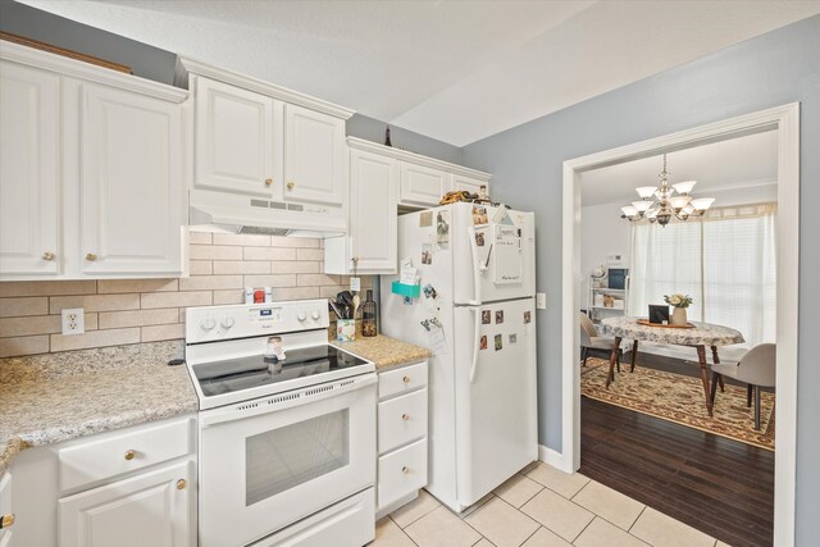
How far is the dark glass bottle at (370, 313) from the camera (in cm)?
238.5
